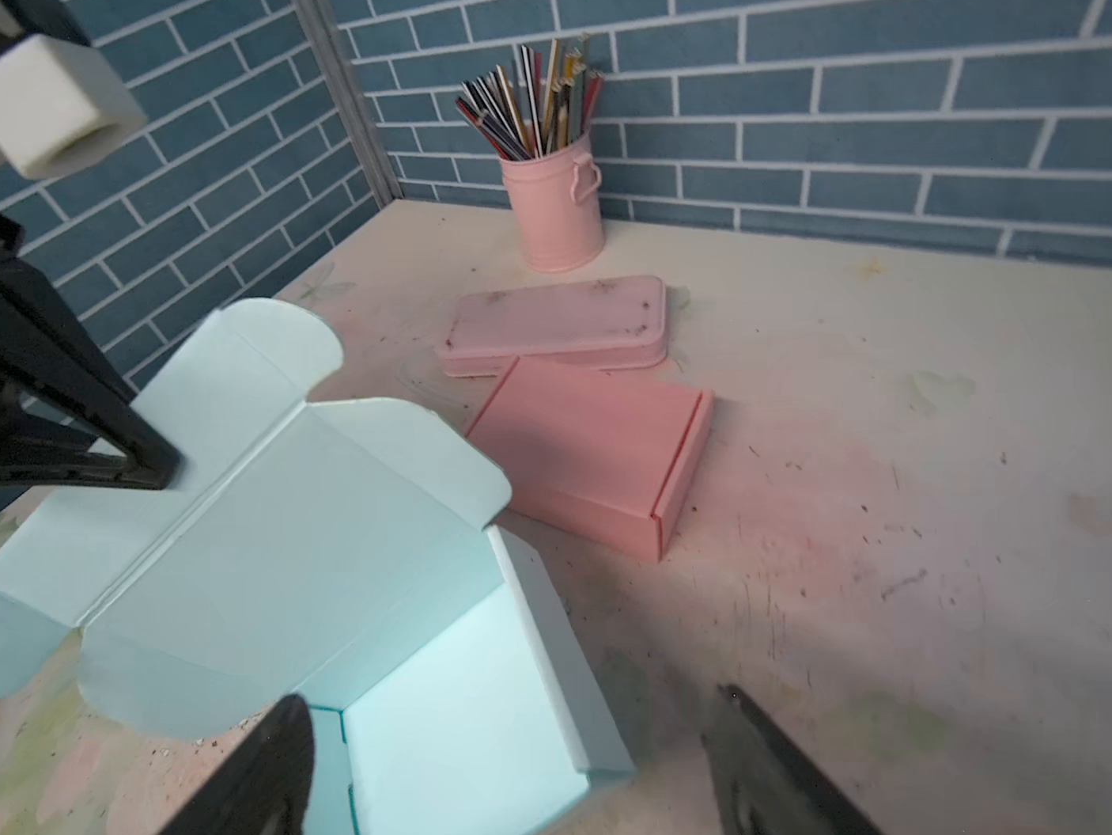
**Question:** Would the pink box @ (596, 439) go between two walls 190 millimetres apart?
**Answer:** yep

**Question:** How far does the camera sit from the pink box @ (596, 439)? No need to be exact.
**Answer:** ~352 millimetres

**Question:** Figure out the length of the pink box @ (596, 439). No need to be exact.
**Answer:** ~153 millimetres

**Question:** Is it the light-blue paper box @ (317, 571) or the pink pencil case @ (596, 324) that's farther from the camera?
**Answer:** the pink pencil case

